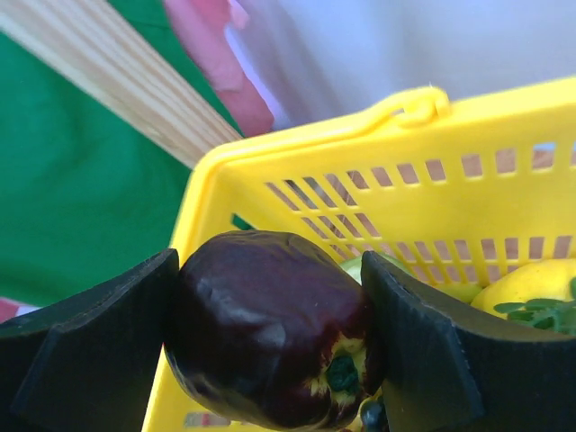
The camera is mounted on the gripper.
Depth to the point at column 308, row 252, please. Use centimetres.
Its depth is about 12.2 cm.

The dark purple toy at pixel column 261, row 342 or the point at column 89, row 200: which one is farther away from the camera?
The point at column 89, row 200 is further.

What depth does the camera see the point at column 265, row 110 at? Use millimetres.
Its depth is about 484 mm.

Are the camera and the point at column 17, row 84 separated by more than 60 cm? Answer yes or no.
No.

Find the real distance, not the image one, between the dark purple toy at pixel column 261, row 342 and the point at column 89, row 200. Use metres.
Approximately 0.311 m.

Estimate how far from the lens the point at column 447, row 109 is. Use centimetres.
Approximately 16.1 cm.

